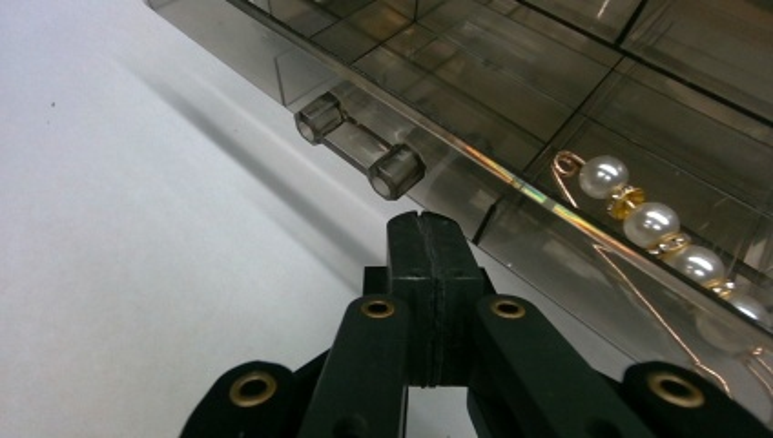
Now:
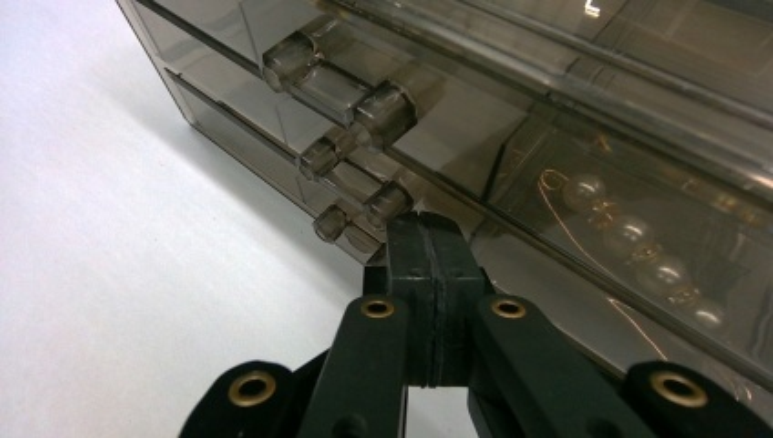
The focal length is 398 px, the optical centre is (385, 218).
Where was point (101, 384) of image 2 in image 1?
[190, 247]
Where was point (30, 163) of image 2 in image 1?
[106, 57]
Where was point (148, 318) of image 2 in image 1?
[232, 196]
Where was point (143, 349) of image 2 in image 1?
[229, 221]
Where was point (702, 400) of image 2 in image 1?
on the gripper
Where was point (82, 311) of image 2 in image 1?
[167, 185]
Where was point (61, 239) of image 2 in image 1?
[141, 124]
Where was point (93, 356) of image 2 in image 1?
[181, 224]
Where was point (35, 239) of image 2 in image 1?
[116, 122]
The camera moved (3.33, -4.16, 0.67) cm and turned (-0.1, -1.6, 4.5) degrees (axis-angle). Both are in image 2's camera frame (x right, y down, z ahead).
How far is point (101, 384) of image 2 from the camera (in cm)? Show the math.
In image 1: (190, 247)
Lens distortion: small
Without the rotation = (190, 247) rotated by (0.1, 1.6, -4.5) degrees = (206, 261)
Disparity in y = 261 - 384 = -123 px
Pixels from centre = 261 - 218 = 43 px
Depth = (focal length * move down - pixels from centre * move ahead) / disparity = (398 * (-4.16) - 43 * 0.67) / (-123) = (-1655.68 - 28.81) / (-123) = -1684.49 / (-123) = 13.7 cm
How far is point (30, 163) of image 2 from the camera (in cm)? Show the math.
In image 1: (106, 57)
Lens distortion: small
Without the rotation = (106, 57) rotated by (0.1, 1.6, -4.5) degrees = (111, 81)
Disparity in y = 81 - 163 = -82 px
Pixels from centre = 81 - 218 = -137 px
Depth = (focal length * move down - pixels from centre * move ahead) / disparity = (398 * (-4.16) - (-137) * 0.67) / (-82) = (-1655.68 - (-91.79)) / (-82) = -1563.89 / (-82) = 19.1 cm
